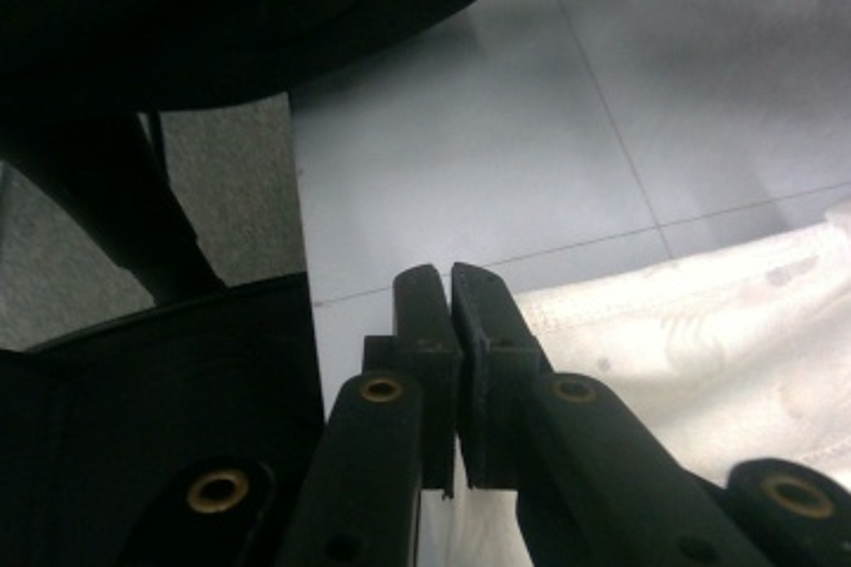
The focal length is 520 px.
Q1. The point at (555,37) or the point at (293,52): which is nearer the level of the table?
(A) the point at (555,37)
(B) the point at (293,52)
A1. A

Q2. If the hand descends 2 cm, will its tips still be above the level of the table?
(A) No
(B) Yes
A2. B

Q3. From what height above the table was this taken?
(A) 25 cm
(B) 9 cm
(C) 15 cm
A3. C

